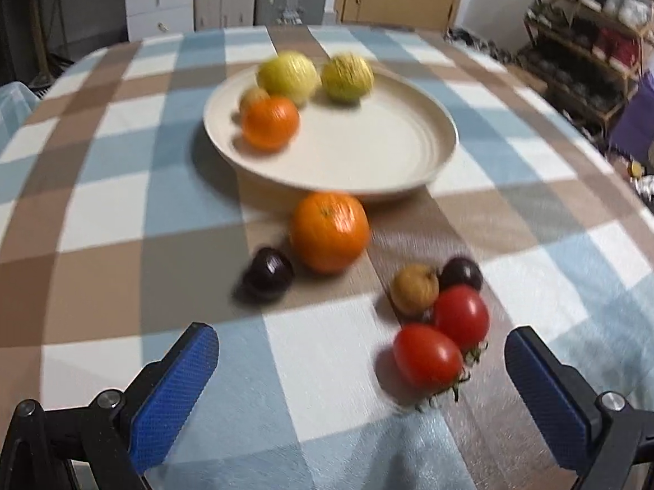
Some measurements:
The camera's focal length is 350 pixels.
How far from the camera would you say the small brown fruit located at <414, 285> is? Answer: 16.4 centimetres
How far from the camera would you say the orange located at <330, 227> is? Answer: 16.5 centimetres
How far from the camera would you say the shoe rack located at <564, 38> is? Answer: 126.7 centimetres
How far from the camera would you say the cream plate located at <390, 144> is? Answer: 27.7 centimetres
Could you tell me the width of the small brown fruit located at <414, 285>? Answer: 2.8 centimetres
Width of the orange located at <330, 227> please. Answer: 4.0 centimetres
